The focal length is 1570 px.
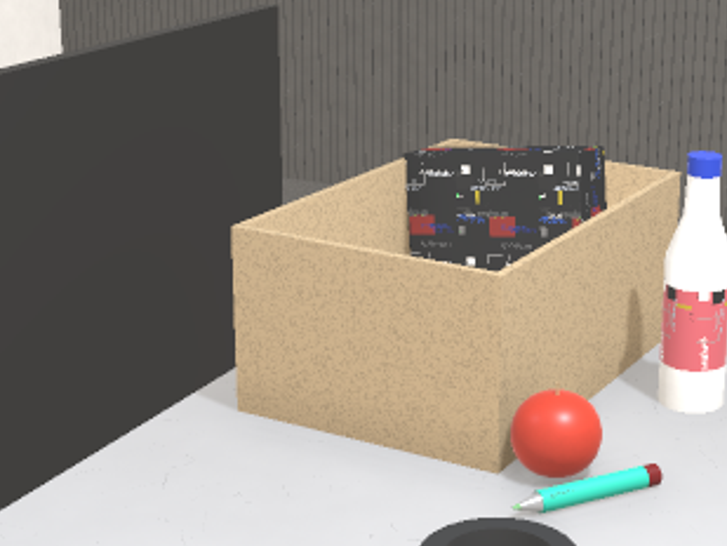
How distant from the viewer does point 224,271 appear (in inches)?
83.05

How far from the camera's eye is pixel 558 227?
1491 millimetres

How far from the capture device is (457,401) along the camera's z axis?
128.1 cm

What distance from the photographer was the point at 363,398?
133.2 centimetres

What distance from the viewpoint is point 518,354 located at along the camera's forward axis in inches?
50.21

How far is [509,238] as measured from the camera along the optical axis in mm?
1524

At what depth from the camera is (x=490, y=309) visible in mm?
1239

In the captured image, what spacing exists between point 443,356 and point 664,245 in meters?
0.351

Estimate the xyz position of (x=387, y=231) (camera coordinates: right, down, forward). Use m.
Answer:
(0.024, -0.041, 1.564)

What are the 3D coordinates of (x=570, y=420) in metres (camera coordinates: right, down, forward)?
(0.163, 0.117, 1.236)

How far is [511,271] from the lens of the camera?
123.9 centimetres

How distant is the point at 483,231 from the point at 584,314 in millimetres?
193

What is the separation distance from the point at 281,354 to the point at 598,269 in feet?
0.949

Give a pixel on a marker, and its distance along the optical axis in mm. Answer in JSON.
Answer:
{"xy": [591, 488], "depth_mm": 1218}

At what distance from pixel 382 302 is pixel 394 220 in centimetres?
28.8

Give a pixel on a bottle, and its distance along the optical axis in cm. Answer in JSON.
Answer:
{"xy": [697, 297], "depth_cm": 135.4}
